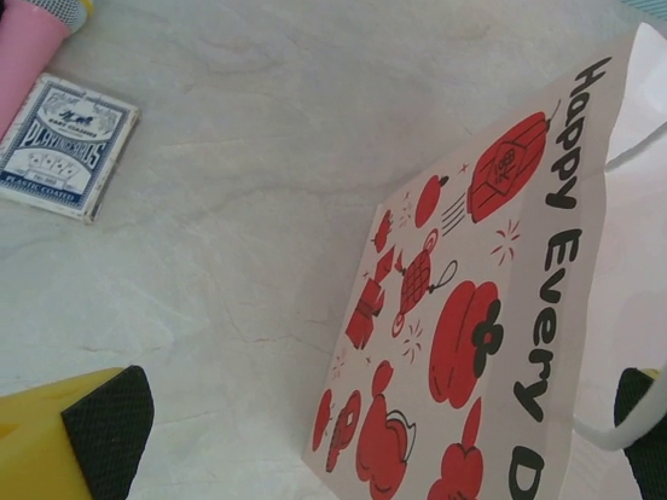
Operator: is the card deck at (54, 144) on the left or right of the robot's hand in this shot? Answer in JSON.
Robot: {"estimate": "left"}
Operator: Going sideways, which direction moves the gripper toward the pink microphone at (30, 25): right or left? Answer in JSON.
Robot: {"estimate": "left"}
